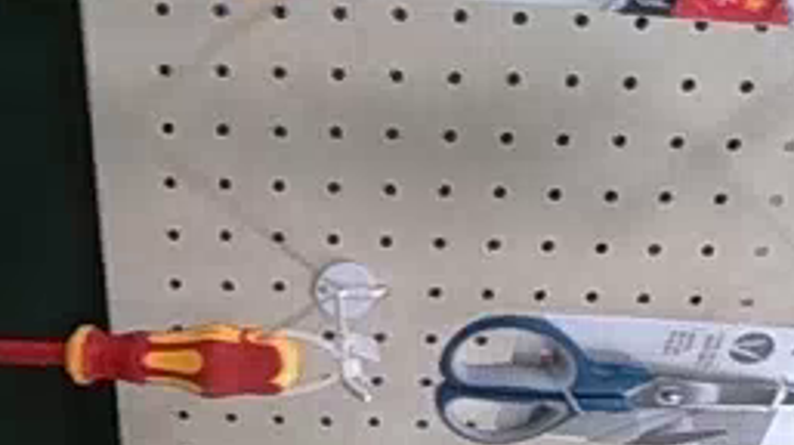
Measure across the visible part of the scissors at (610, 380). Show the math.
Actual span ≈ 14.4 cm
Edges: (446, 380), (783, 380)
Span in the image = 783 − 446 = 337 px
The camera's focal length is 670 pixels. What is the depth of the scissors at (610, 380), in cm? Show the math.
Depth = focal length × actual span / span in the image = 670 × 14.4 / 337 = 28.6 cm
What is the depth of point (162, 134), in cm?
34.6
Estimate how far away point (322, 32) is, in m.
0.326
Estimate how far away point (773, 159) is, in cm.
34.0
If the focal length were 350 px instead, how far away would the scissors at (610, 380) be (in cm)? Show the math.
Depth = focal length × actual span / span in the image = 350 × 14.4 / 337 = 15.0 cm
